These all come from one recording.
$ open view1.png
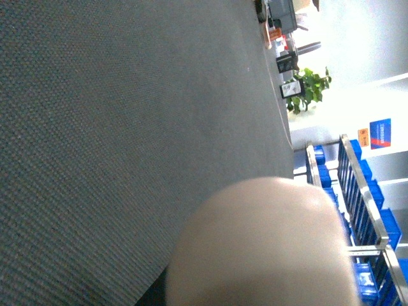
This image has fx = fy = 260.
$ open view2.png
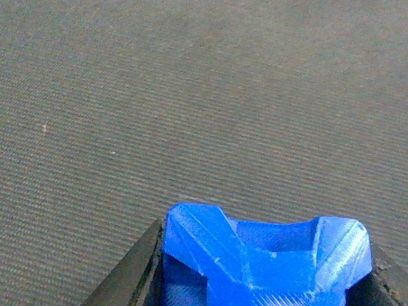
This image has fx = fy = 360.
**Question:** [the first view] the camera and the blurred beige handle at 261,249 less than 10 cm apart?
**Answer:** yes

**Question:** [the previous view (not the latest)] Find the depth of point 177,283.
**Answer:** Point 177,283 sits about 7.7 cm away.

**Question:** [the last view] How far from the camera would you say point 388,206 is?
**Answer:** That's 17.5 cm.

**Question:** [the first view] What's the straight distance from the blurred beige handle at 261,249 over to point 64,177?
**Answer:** About 10.0 cm, straight-line.

